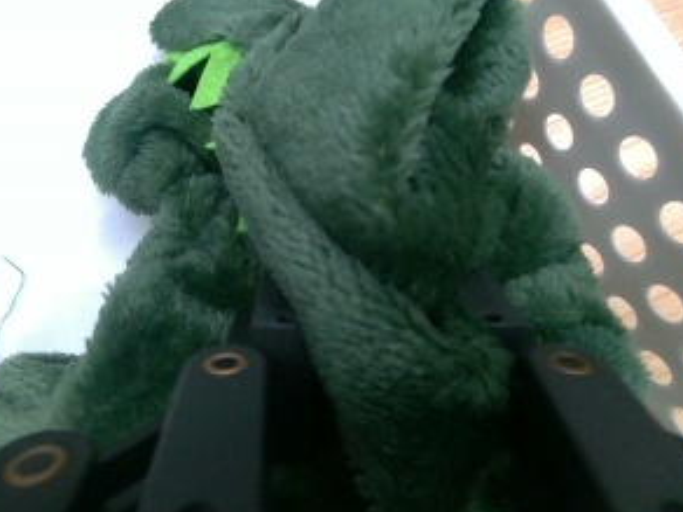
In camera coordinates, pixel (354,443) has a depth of 3.0 inches.
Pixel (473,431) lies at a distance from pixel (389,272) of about 1.0 inches.
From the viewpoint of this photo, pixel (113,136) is 4.6 inches away.
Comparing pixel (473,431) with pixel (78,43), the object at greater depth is pixel (78,43).
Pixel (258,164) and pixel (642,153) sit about 2.8 inches from each other.
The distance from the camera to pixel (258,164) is 3.3 inches.
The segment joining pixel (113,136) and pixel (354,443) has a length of 3.5 inches.
